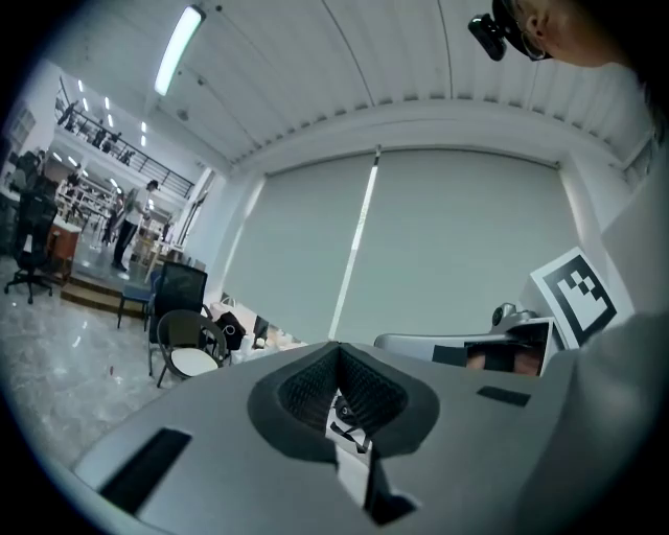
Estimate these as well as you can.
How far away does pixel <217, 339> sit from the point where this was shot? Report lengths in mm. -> 1029 millimetres.
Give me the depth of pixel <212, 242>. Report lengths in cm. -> That's 190.6 centimetres.
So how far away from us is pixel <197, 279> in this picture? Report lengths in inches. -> That's 51.2 inches.
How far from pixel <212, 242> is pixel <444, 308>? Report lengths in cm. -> Close to 268.3 centimetres.
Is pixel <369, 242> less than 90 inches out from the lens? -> Yes
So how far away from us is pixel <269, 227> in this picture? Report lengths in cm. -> Pixel <269, 227> sits about 166.6 centimetres away.
